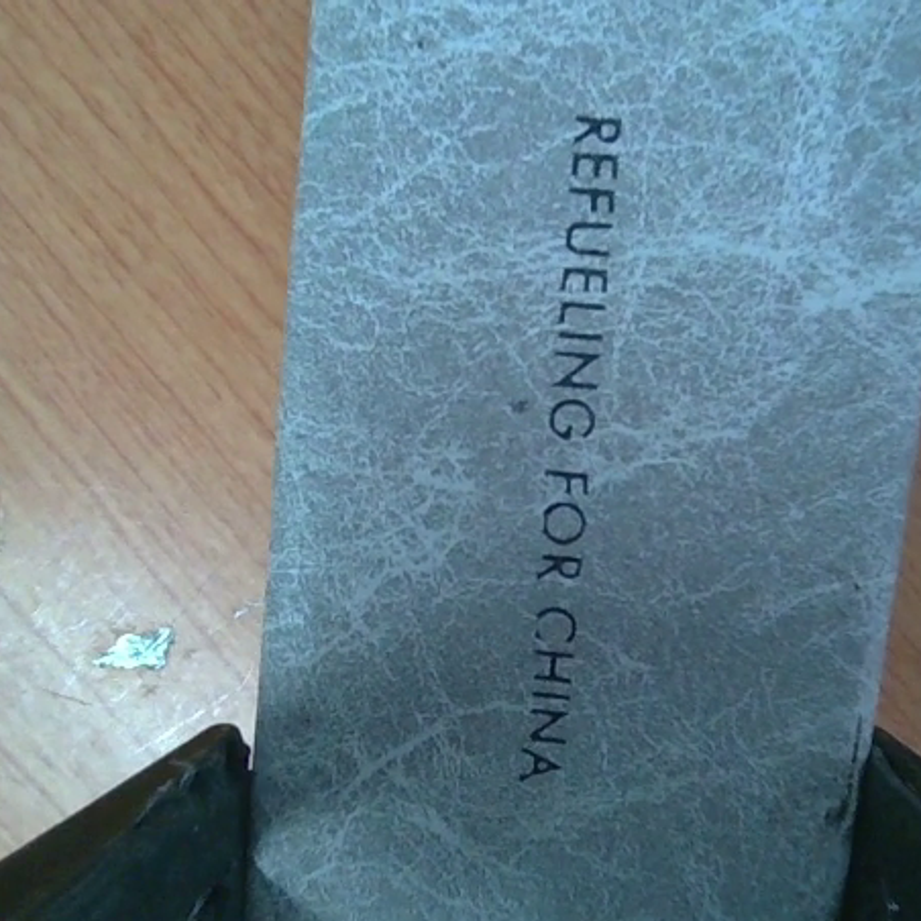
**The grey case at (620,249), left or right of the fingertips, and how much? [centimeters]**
0.7cm right.

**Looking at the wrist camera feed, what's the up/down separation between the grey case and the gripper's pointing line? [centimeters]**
5.8cm up.

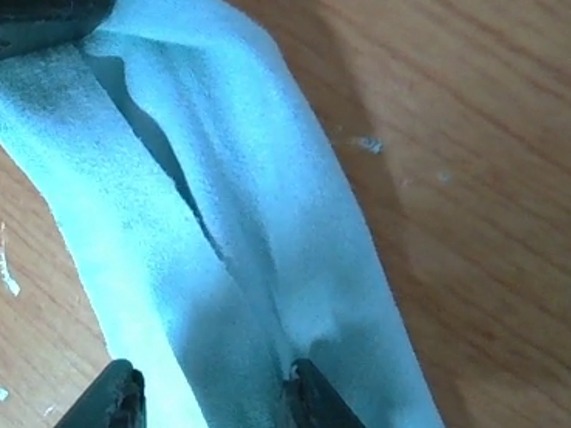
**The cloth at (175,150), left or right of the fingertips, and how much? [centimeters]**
0.6cm left.

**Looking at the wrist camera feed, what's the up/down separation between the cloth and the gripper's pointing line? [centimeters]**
3.1cm up.

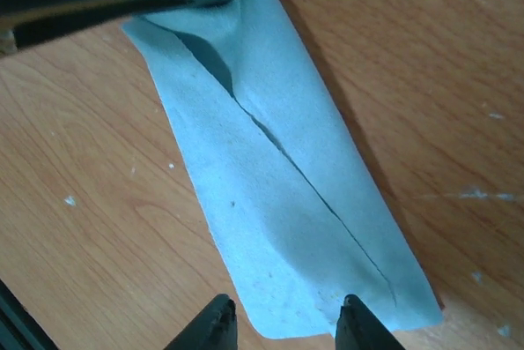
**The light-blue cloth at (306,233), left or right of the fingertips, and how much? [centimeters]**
0.6cm right.

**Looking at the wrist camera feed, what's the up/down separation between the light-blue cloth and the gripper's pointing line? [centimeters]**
0.6cm up.

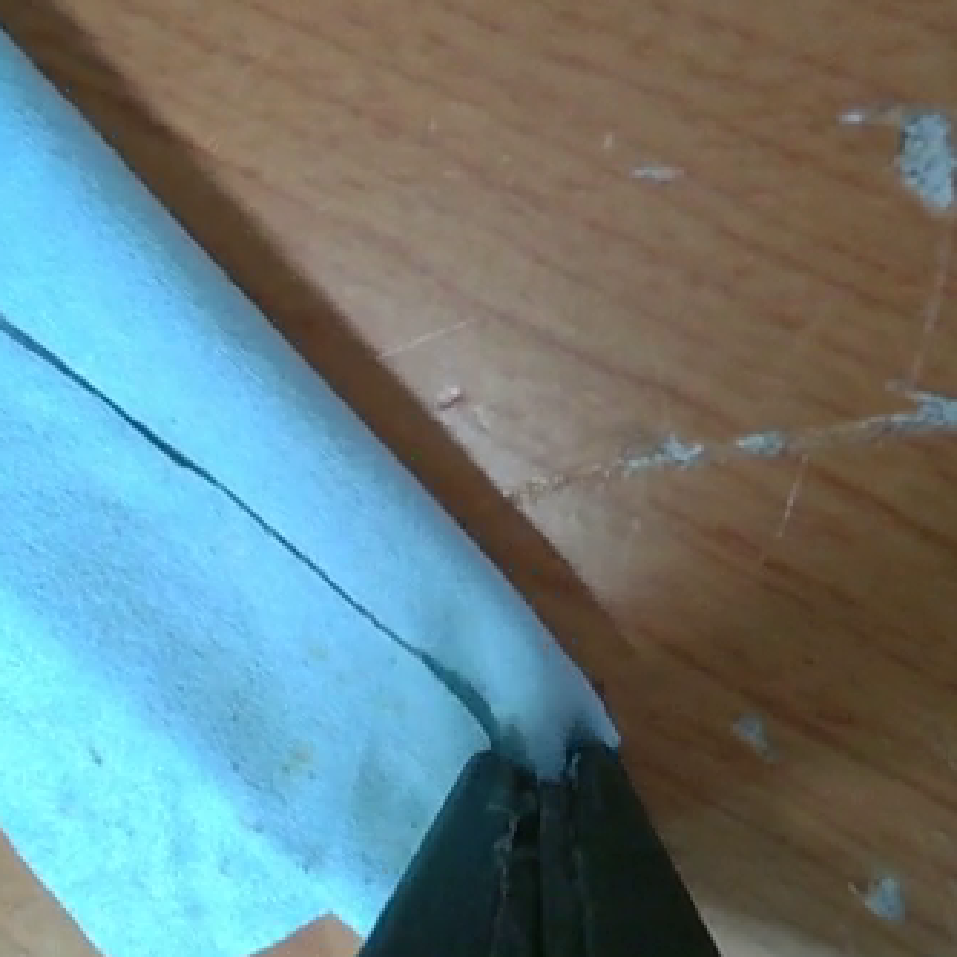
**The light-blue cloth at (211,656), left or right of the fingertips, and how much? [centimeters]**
2.9cm left.

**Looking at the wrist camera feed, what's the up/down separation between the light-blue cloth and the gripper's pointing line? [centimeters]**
0.8cm up.

